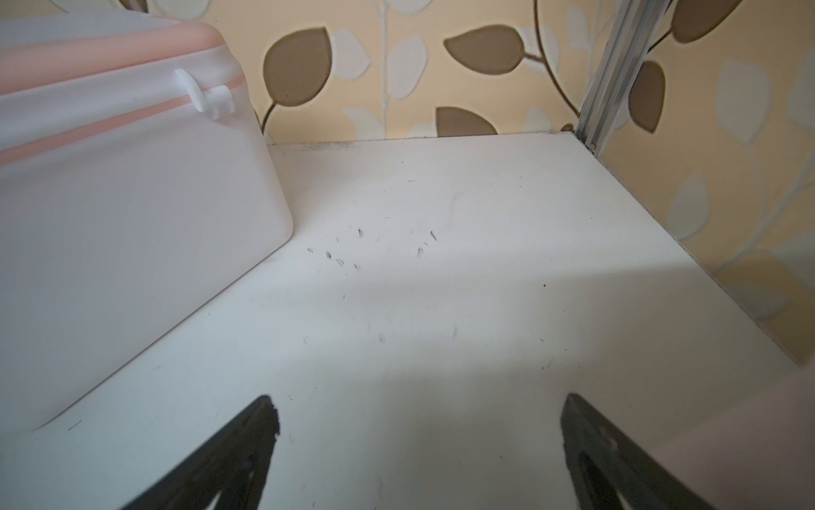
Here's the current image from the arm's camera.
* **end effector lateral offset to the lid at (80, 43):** left by 162mm
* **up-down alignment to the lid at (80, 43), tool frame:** up by 109mm
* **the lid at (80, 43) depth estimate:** 137mm
